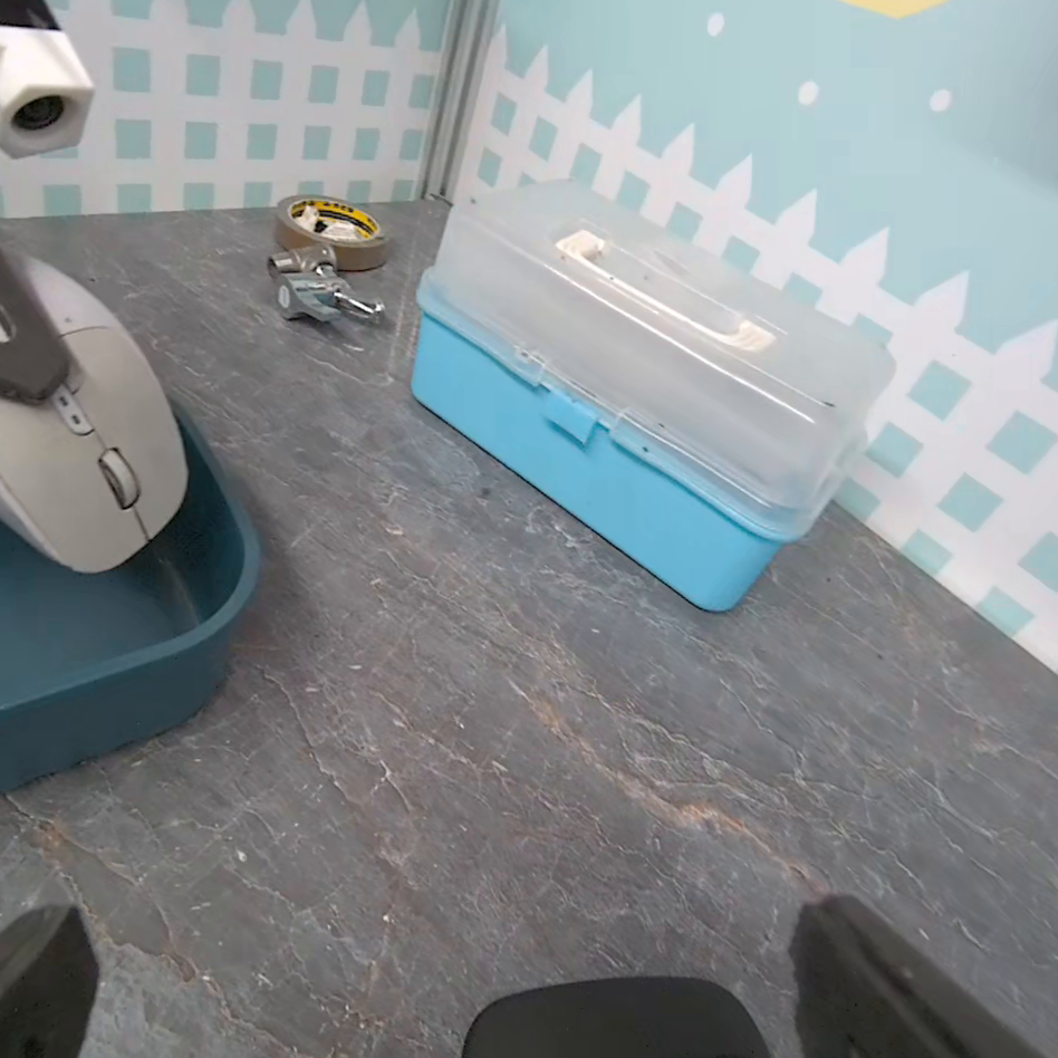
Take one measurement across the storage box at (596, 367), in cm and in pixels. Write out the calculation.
Actual span ~ 25.6 cm
Edge pixels: (428, 272), (829, 498)
Span in the image = sqrt((829 - 428)**2 + (498 - 272)**2) = 460 px
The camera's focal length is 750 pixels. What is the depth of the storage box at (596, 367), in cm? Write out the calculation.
Distance from the camera = focal length * actual span / span in the image = 750 * 25.6 / 460 = 41.7 cm
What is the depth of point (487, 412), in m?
0.471
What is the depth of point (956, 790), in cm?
38.8
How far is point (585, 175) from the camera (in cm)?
70.3
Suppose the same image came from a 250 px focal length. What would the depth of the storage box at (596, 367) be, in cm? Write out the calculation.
Distance from the camera = focal length * actual span / span in the image = 250 * 25.6 / 460 = 13.9 cm
